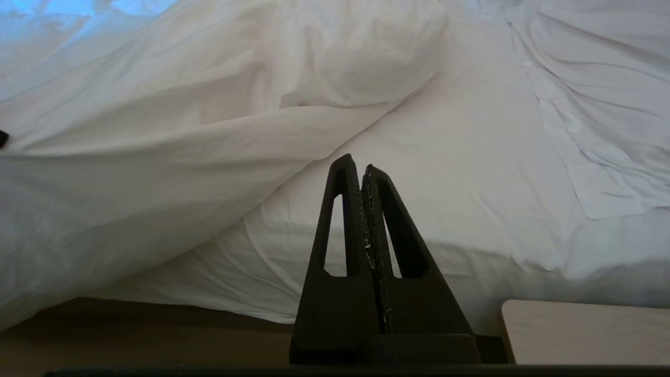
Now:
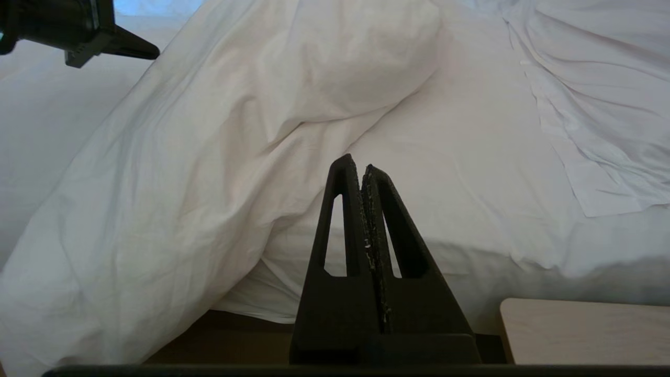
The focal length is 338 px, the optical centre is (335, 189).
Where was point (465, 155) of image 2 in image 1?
[467, 156]
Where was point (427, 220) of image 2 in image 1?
[429, 221]
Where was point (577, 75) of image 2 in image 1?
[580, 77]
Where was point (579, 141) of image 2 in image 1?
[581, 143]
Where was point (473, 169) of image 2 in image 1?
[476, 170]
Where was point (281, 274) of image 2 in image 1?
[282, 274]
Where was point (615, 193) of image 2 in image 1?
[617, 196]
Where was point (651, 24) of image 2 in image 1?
[654, 26]
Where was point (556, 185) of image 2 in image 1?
[558, 186]
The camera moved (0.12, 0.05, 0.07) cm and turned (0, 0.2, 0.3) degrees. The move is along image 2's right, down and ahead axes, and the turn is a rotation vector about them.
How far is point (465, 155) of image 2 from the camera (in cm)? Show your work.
In image 1: (467, 156)
Lens distortion: small
Without the rotation = (467, 156) rotated by (0, -0.2, -0.3) degrees = (465, 155)
Parallax in x = 465 − 465 = 0 px, too small to triangulate
Depth by eye ≈ 51.4 cm
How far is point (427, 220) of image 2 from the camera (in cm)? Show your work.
In image 1: (429, 221)
Lens distortion: small
Without the rotation = (429, 221) rotated by (0, -0.2, -0.3) degrees = (428, 220)
Parallax in x = 428 − 427 = 1 px, too small to triangulate
Depth by eye ≈ 44.1 cm
